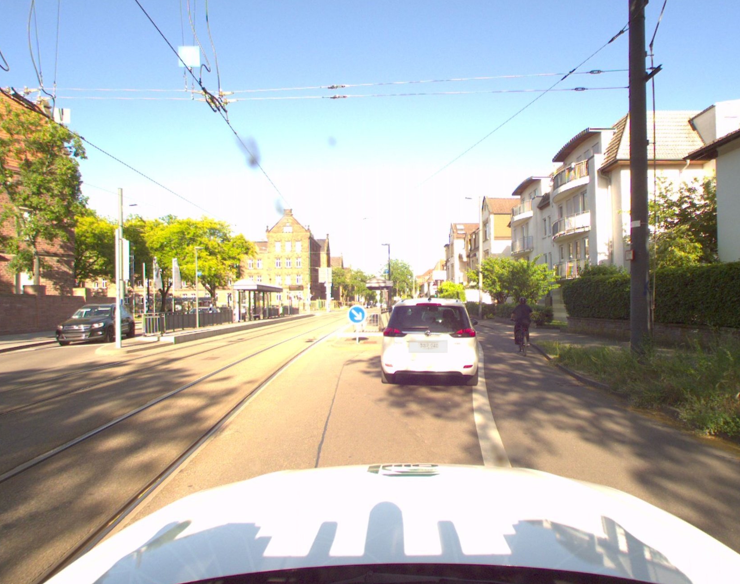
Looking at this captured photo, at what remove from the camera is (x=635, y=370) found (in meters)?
7.02

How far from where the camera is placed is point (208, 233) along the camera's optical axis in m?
58.2

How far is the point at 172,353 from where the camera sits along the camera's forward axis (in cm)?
1481

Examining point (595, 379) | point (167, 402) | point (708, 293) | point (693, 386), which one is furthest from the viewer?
point (708, 293)

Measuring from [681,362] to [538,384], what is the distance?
2.33 meters

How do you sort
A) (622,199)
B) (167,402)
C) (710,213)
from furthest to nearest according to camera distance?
1. (622,199)
2. (710,213)
3. (167,402)

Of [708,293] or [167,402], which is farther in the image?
[708,293]

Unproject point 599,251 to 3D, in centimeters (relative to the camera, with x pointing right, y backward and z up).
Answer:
(1306, -2379, 227)

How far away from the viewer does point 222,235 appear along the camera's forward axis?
58.9 meters

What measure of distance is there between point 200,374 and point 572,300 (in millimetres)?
14676

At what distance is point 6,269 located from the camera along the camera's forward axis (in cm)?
3632

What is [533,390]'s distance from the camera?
7.44 meters

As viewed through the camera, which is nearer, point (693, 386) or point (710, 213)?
point (693, 386)

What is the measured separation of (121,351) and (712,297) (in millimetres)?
17037

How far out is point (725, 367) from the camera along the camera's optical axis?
17.2 ft

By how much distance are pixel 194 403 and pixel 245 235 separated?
2132 inches

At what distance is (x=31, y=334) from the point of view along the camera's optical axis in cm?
2419

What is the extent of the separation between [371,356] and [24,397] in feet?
24.5

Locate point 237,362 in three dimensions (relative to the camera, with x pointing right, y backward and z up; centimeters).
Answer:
(-349, -1190, -188)

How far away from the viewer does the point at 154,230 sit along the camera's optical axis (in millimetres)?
56904

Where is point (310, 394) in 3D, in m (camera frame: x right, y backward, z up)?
(-0.96, -7.36, -1.71)

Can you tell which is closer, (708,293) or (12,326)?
(708,293)

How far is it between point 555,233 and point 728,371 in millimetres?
24704
